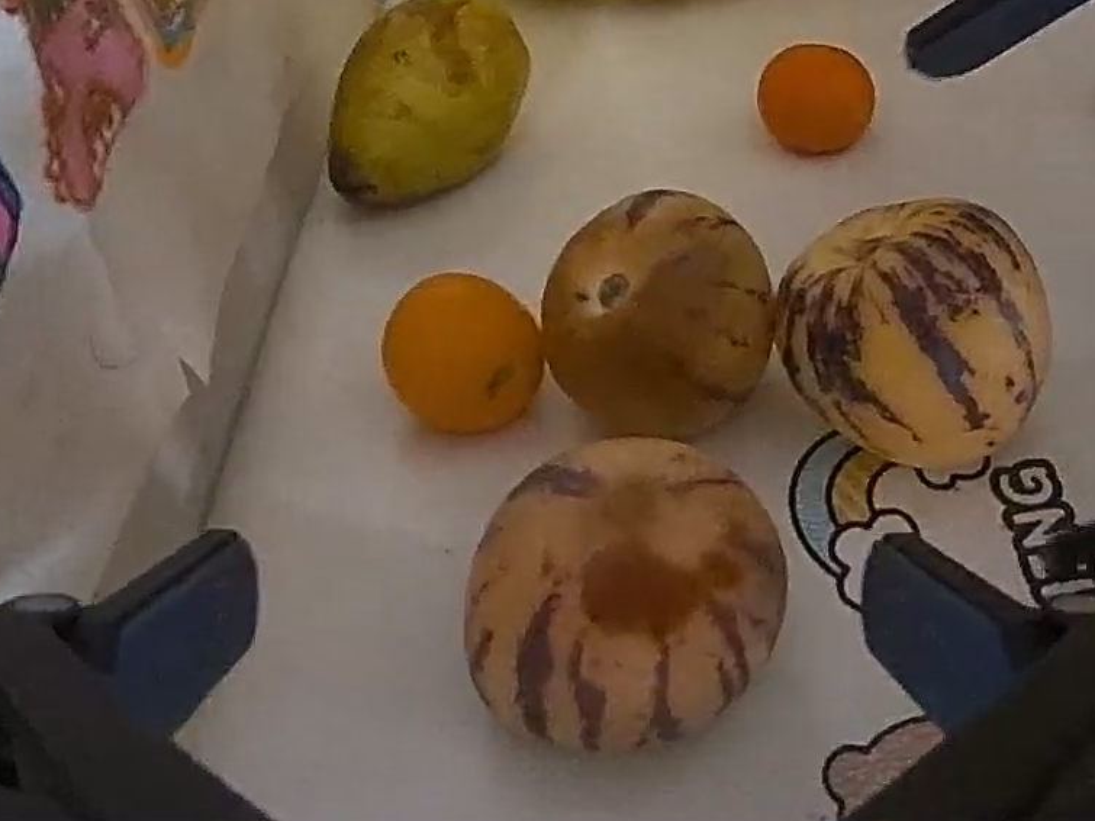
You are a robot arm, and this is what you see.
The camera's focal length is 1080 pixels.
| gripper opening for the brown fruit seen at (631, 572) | 4.7cm. |
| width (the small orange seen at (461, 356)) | 3.3cm. |
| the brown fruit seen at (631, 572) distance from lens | 14.6cm. |
